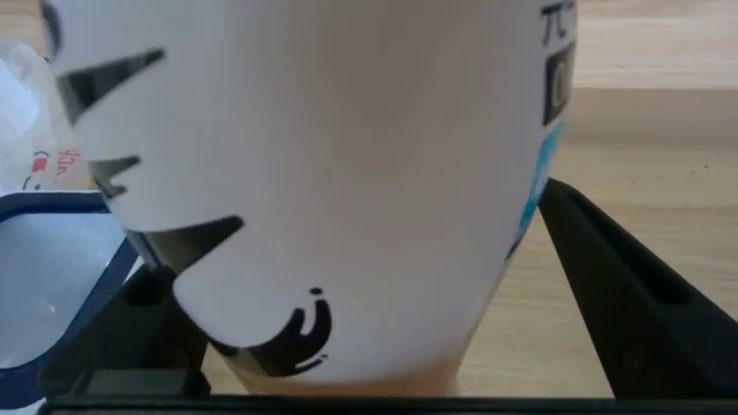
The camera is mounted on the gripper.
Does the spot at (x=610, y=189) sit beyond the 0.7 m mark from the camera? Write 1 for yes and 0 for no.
0
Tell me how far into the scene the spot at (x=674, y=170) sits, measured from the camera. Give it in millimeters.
Approximately 317 mm
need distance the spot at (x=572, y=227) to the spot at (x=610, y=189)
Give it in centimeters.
Approximately 24.1 cm
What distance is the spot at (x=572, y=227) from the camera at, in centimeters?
Approximately 10.2 cm
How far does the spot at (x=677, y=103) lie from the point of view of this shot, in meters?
Approximately 0.387 m
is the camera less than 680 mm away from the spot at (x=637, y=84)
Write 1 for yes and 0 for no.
1
